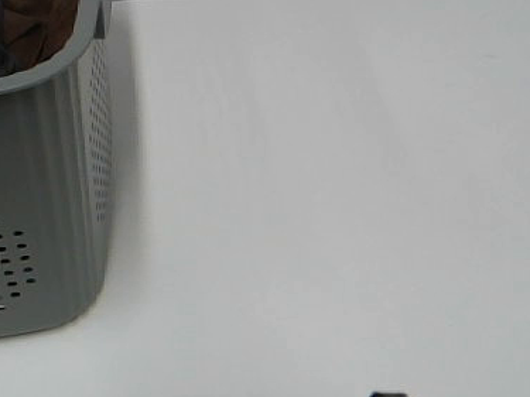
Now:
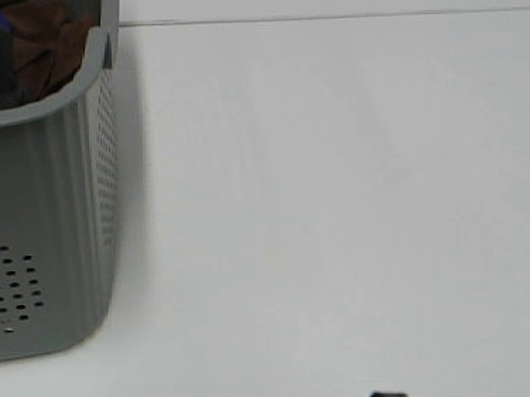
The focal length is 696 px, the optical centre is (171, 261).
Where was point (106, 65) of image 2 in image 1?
[99, 34]
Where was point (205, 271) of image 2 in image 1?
[201, 249]
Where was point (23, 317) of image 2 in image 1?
[14, 294]
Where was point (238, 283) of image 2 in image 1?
[234, 261]
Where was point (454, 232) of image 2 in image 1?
[453, 209]
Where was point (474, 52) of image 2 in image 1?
[474, 27]
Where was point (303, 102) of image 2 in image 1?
[300, 78]
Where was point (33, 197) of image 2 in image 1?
[23, 170]
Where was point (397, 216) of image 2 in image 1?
[396, 194]
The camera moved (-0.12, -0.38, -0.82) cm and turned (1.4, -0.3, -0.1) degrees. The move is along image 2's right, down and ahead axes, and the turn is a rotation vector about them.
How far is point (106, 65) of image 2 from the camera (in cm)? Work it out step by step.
Same point in image 1: (99, 34)
Lens distortion: small
With the camera's turn undone = (99, 34) rotated by (-1.4, 0.3, 0.1) degrees = (104, 53)
Shift in y = 53 − 65 = -12 px
Pixels from centre = 53 − 261 = -208 px
Depth = (focal length × move down − pixels from centre × move ahead) ÷ shift = (696 × (-0.38) − (-208) × (-0.82)) ÷ (-12) = (-264.48 − 170.56) ÷ (-12) = -435.04 ÷ (-12) = 36.3 cm
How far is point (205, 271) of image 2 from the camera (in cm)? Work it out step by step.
Same point in image 1: (201, 249)
Lens distortion: small
With the camera's turn undone = (201, 249) rotated by (-1.4, 0.3, 0.1) degrees = (205, 266)
Shift in y = 266 − 271 = -5 px, too small to triangulate
Depth ≈ 49.0 cm
